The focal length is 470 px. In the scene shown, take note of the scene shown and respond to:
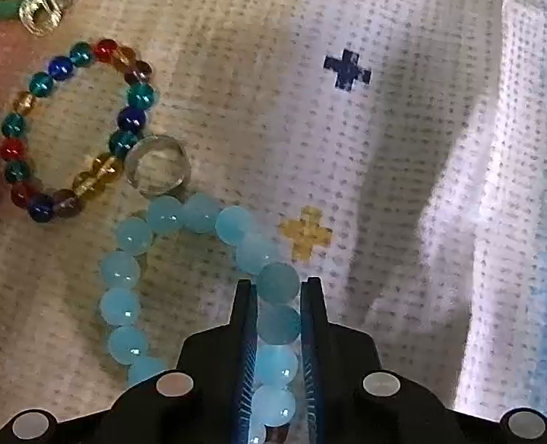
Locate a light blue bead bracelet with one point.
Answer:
[136,236]

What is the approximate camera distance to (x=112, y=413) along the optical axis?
0.237ft

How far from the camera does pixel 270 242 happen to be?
13.6 centimetres

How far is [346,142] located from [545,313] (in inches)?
3.37

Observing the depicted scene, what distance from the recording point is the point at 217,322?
5.23 inches

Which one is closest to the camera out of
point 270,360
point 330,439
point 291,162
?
point 330,439

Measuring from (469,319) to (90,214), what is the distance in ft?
0.40

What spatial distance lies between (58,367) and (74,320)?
16 mm

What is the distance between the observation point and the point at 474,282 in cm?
13.1

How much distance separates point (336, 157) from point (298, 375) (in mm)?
67

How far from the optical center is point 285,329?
4.97 inches

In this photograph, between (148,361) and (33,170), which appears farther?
(33,170)

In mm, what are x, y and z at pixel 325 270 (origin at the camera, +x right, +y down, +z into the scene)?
(15, 14, 135)

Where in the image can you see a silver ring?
[156,164]

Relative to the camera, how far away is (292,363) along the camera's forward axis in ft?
0.41

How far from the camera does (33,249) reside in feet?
0.46

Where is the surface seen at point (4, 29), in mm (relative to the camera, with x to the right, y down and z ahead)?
(-119, -81, 167)

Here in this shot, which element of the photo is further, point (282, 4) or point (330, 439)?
point (282, 4)

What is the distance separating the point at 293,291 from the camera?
129mm
